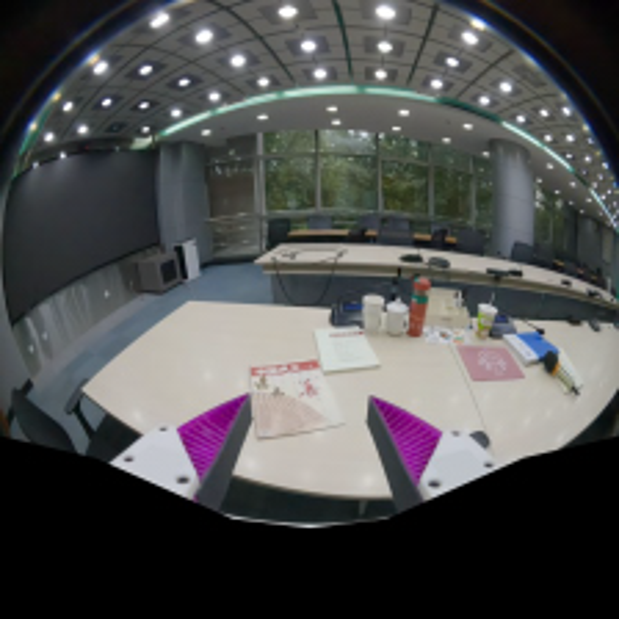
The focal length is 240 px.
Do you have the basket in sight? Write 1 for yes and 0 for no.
0
